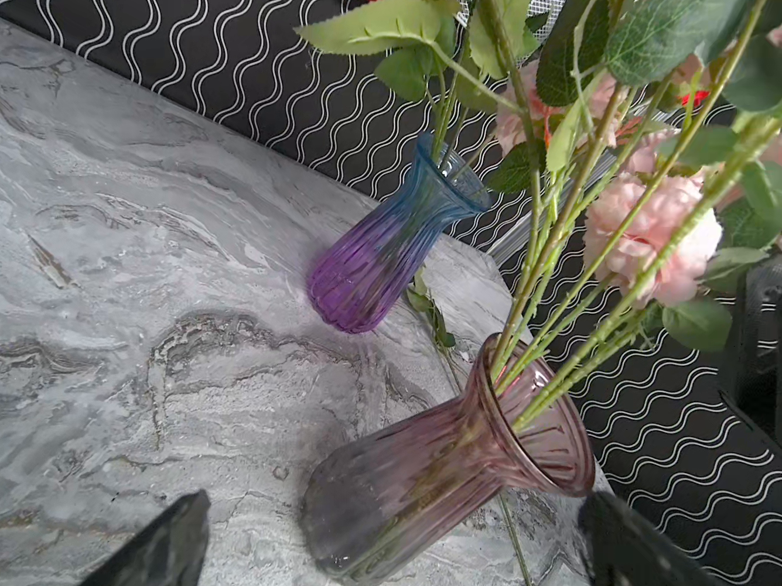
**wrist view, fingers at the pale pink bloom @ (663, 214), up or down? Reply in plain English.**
Per the wrist feed, pointing the jaws at the pale pink bloom @ (663, 214) needs a move up.

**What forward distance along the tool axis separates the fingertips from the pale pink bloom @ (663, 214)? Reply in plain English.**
In the pointing direction, the distance still to close between the jaws and the pale pink bloom @ (663, 214) is 5.5 in.

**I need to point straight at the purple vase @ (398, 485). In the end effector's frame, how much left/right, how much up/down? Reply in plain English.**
The in-plane displacement from the gripper axis to the purple vase @ (398, 485) amounts to 0.1 in to the left and 5.5 in down.

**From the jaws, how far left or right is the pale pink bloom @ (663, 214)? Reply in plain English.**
The left/right gap between the gripper fingers and the pale pink bloom @ (663, 214) measures 5.4 in to the right.

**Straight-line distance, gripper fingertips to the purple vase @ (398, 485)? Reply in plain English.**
Right now, the purple vase @ (398, 485) is 7.3 in from the gripper tips.

